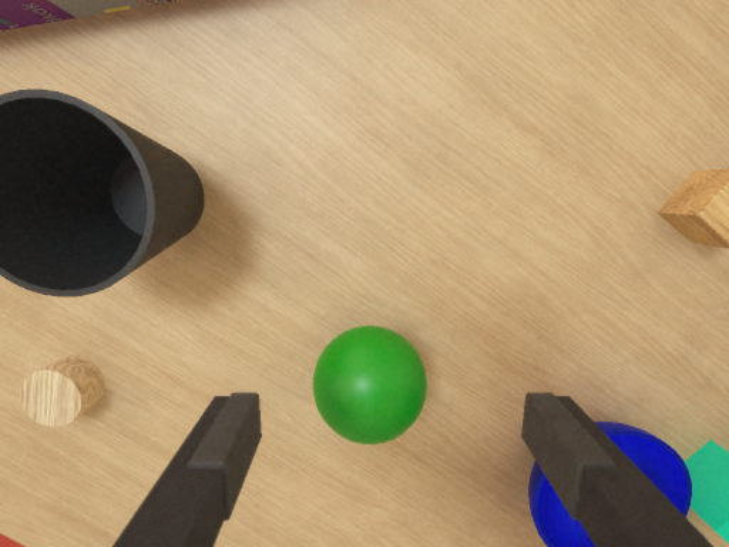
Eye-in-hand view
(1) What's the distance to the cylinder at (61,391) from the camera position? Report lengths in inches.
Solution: Its depth is about 9.6 inches.
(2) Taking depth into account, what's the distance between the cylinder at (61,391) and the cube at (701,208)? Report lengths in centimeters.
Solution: Around 38.7 centimeters, point to point.
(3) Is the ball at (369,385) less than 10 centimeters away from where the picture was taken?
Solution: No.
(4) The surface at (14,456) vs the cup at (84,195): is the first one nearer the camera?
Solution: No.
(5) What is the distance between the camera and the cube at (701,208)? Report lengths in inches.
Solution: Depth: 8.7 inches.
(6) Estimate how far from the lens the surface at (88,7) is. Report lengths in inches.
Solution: Around 8.5 inches.
